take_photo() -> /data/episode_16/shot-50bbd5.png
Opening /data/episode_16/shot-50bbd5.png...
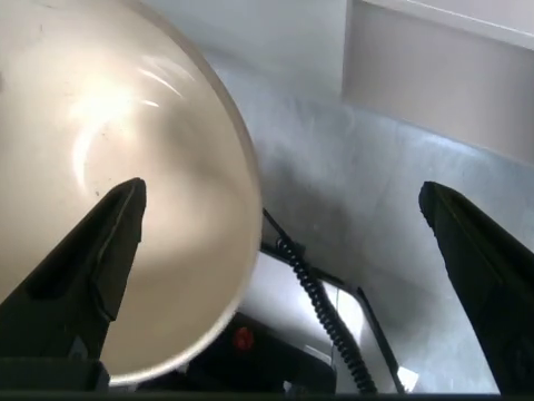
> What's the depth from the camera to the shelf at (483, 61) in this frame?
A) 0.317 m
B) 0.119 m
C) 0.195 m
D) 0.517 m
D) 0.517 m
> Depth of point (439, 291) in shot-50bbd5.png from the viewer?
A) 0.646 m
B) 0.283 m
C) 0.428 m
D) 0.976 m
A) 0.646 m
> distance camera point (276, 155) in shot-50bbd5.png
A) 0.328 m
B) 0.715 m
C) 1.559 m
B) 0.715 m
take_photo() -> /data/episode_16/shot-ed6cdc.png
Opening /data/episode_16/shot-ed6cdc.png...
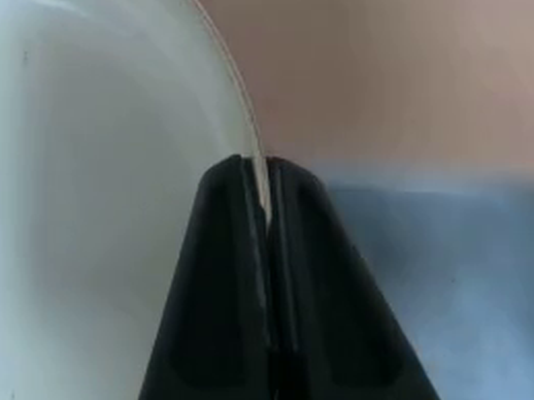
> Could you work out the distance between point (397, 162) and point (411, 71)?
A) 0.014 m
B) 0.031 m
B) 0.031 m
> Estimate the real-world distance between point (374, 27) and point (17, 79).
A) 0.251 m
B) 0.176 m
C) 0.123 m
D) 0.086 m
C) 0.123 m
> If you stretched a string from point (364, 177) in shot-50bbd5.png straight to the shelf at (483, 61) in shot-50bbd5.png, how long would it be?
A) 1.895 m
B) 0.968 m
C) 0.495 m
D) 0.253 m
D) 0.253 m
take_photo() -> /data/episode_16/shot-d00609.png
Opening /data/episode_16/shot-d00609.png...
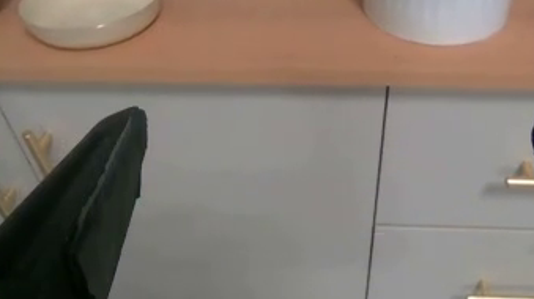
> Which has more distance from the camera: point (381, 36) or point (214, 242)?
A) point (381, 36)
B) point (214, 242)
B) point (214, 242)
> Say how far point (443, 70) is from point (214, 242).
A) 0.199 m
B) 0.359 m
B) 0.359 m
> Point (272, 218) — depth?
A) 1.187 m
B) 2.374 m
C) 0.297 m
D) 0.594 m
D) 0.594 m
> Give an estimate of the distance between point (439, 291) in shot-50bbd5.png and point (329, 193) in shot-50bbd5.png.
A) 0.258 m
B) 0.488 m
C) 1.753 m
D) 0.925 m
A) 0.258 m
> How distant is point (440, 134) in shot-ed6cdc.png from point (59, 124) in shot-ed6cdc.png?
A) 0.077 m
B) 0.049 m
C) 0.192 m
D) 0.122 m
D) 0.122 m
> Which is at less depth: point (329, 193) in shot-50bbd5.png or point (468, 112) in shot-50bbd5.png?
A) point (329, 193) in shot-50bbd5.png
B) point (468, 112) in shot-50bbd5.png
B) point (468, 112) in shot-50bbd5.png
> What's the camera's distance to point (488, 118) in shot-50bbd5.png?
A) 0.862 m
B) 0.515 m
B) 0.515 m
